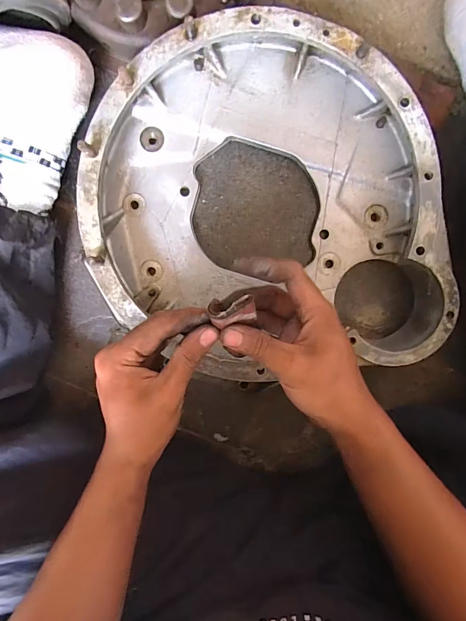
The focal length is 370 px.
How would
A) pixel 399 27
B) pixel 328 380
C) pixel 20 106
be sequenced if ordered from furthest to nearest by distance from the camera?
pixel 399 27 → pixel 20 106 → pixel 328 380

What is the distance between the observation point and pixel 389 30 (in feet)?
1.329

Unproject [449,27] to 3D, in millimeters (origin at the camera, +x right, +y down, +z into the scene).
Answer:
(214, -279, 365)

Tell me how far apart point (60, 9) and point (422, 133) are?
365 millimetres

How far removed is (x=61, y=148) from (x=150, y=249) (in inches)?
5.31

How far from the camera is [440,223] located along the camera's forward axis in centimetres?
36.3

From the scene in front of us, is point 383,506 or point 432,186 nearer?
point 383,506

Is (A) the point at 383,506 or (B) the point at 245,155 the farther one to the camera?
(B) the point at 245,155

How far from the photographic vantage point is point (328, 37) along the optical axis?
34.2 cm

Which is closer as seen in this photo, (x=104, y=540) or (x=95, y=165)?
(x=104, y=540)

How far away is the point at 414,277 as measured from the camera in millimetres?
433

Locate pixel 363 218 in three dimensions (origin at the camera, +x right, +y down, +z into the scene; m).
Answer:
(0.148, -0.104, 0.419)

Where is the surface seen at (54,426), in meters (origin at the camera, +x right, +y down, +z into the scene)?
(-0.184, 0.119, 0.382)

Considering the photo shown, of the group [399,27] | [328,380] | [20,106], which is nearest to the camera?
[328,380]

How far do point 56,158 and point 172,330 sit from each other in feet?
0.798

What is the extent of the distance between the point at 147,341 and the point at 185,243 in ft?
0.585

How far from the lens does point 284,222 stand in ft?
1.418

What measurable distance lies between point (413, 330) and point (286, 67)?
0.314 meters

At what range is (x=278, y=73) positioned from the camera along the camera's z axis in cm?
39.2

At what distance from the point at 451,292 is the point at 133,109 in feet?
1.248

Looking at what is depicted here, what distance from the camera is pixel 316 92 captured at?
15.50 inches

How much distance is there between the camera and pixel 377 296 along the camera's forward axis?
444 millimetres

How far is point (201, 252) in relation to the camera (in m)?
0.429
